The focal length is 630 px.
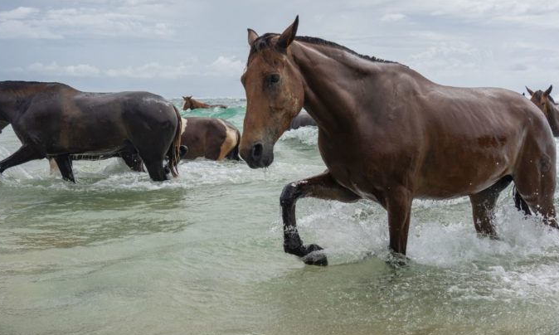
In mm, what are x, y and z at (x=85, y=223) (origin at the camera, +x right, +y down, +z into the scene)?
(-1963, 565, 6517)

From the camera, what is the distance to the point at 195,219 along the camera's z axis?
665 cm

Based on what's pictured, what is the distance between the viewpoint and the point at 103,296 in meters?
3.79

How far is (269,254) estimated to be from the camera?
193 inches

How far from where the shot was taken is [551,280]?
13.1ft

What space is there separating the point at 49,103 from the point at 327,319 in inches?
296

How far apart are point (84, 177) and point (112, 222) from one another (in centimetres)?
459

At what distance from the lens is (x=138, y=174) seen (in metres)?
10.9

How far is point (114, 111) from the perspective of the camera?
9.78m

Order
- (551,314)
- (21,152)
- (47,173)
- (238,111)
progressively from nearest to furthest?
(551,314), (21,152), (47,173), (238,111)

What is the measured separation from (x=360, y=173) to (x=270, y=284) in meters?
0.91

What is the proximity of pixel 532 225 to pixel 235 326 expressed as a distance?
3.05 meters

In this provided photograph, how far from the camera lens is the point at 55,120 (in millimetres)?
9547

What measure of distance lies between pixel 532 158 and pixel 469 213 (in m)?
2.09

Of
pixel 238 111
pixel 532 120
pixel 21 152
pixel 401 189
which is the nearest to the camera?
pixel 401 189

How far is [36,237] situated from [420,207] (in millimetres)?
4167

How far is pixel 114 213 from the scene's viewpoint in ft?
23.5

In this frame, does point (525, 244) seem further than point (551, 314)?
Yes

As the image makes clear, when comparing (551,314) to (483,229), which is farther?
(483,229)

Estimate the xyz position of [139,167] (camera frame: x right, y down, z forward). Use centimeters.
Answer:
(-241, -1, 1107)

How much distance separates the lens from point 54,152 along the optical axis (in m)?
9.68

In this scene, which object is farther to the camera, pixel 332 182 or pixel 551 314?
pixel 332 182

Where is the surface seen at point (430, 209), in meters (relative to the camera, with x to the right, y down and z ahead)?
(1.75, 0.49, 7.30)
